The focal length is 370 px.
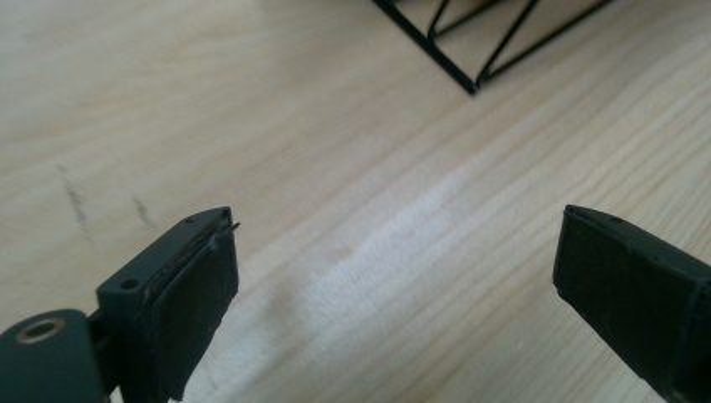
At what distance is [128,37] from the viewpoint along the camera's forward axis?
0.575 ft

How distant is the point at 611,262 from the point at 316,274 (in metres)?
0.09

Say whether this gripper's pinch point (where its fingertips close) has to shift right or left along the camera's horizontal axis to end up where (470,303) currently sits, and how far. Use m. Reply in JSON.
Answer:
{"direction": "right", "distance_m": 0.030}

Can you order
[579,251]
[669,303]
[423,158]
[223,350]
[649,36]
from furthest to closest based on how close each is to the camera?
1. [649,36]
2. [423,158]
3. [223,350]
4. [579,251]
5. [669,303]

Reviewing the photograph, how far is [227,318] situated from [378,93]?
0.11 meters

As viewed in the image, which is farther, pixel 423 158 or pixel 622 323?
pixel 423 158

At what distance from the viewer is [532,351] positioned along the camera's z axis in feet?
0.40

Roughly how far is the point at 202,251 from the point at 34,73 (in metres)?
0.16

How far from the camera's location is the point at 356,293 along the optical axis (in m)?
0.13

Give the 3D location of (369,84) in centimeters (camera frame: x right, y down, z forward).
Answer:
(0.6, -5.2, 16.2)

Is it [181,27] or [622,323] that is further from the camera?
[181,27]

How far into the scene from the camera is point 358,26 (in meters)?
0.18

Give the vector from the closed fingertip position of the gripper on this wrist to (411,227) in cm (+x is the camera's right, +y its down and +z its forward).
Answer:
(1.1, 0.2, 2.4)

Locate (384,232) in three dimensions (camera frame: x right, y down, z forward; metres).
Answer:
(0.011, 0.012, 0.137)

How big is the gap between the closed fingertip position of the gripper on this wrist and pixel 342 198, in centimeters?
3.3

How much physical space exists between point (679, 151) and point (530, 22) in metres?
0.09

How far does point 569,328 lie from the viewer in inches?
4.85

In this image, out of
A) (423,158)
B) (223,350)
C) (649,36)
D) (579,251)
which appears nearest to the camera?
(579,251)

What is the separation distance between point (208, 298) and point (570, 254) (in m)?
0.09

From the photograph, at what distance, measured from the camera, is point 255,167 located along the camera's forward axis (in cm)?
14.8

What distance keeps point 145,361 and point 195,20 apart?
171 mm

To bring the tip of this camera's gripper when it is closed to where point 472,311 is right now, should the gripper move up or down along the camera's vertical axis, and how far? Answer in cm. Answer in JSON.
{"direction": "down", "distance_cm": 3.1}

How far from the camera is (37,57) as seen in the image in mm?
171

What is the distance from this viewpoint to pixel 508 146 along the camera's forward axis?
0.491 feet

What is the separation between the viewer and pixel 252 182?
146 millimetres

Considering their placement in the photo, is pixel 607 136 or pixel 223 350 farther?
pixel 607 136

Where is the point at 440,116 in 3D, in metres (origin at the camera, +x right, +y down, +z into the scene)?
(0.036, -0.036, 0.155)
